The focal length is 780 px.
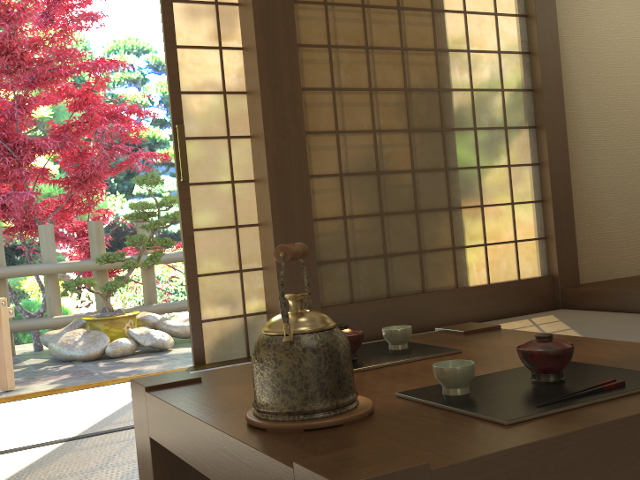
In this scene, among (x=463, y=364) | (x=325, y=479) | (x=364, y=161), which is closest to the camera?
(x=325, y=479)

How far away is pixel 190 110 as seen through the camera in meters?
4.27

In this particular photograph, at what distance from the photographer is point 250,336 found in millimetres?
4390

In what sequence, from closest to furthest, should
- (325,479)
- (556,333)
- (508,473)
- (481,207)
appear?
(325,479) → (508,473) → (556,333) → (481,207)

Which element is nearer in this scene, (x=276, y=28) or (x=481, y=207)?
(x=276, y=28)

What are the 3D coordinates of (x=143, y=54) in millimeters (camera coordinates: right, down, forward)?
(-2348, -2471, 10393)

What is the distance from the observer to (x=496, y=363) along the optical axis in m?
1.66

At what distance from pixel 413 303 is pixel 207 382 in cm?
309

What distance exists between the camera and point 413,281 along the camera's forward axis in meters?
4.78

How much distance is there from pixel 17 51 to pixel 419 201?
11.5 feet

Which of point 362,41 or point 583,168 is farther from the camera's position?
point 583,168

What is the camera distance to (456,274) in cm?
493

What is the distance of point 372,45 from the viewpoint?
470cm

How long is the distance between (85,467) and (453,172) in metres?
3.21

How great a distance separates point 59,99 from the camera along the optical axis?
316 inches

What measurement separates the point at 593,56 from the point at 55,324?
4566mm

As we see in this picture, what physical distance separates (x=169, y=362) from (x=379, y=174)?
1.84m

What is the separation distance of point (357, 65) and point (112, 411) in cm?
252

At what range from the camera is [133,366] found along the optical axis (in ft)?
16.6

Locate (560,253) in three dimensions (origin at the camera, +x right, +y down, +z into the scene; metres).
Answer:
(1.60, 0.09, 5.22)

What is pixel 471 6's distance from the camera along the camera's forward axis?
506cm

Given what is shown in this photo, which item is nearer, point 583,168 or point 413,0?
point 413,0

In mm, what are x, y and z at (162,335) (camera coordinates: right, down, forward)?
(-1133, 690, 5635)
